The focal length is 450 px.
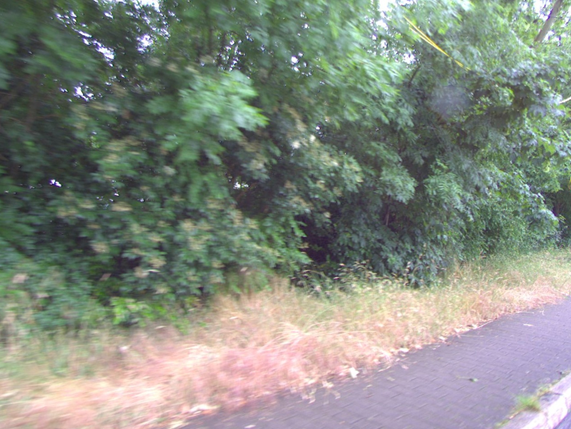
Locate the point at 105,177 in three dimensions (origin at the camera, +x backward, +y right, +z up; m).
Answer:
(-4.13, -1.68, 0.33)

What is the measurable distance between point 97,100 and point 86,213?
37.6 inches

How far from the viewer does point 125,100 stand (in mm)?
3844

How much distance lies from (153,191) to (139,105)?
2.50 feet

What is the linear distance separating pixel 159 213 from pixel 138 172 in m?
0.44

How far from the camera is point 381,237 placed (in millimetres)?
8128

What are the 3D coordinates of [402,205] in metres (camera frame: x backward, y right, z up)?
(-8.45, 2.15, 0.15)

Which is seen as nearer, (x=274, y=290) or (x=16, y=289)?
(x=16, y=289)

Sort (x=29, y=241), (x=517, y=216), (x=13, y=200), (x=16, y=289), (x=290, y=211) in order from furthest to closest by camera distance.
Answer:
(x=517, y=216), (x=290, y=211), (x=29, y=241), (x=13, y=200), (x=16, y=289)

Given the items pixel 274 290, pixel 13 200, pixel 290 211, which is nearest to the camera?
pixel 13 200

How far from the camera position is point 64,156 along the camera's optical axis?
398cm

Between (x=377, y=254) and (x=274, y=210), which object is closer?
(x=274, y=210)

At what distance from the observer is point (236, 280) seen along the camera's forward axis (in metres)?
5.67

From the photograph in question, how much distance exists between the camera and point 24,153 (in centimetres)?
374

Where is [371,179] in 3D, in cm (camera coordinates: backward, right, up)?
(-672, 126, 49)

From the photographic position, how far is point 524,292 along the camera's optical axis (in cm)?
878

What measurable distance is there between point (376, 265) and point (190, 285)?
145 inches

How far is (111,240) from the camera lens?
414 centimetres

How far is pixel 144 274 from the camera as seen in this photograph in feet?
14.3

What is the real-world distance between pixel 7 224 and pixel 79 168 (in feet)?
2.54

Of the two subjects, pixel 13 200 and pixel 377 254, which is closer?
pixel 13 200

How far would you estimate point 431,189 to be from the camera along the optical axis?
6.28 m

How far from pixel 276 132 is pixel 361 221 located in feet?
10.9
